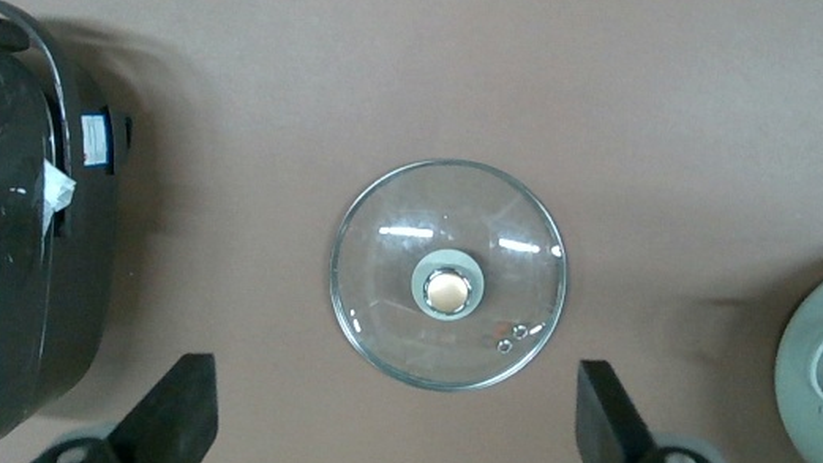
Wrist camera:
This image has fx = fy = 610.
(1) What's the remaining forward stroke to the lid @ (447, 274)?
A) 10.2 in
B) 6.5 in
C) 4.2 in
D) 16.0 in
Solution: D
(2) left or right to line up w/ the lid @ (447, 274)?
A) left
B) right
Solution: B
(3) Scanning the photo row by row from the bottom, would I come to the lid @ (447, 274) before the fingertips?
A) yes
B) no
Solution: B
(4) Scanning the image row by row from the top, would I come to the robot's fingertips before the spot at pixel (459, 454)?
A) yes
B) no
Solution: A
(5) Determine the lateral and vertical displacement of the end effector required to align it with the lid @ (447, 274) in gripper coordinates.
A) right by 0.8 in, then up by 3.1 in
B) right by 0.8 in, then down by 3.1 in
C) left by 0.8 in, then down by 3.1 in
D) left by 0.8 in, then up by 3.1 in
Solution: B
